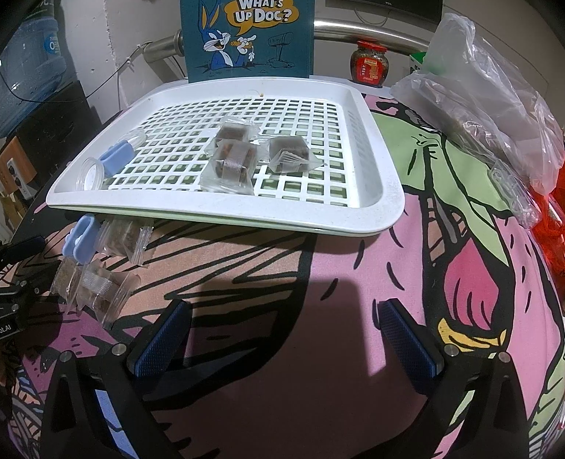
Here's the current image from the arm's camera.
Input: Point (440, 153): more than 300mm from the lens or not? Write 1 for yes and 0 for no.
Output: 0
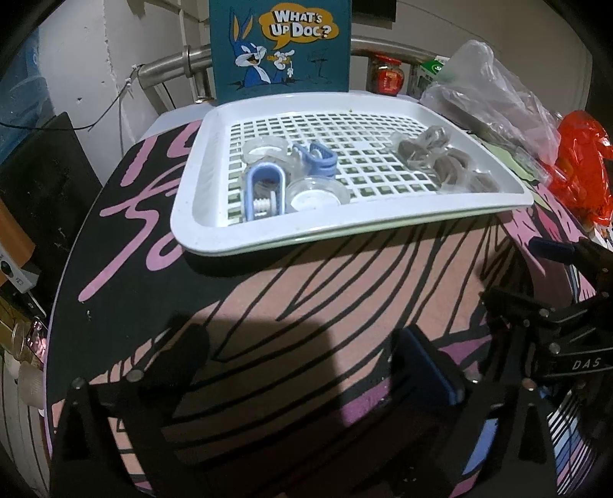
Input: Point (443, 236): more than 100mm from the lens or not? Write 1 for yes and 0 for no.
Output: 1
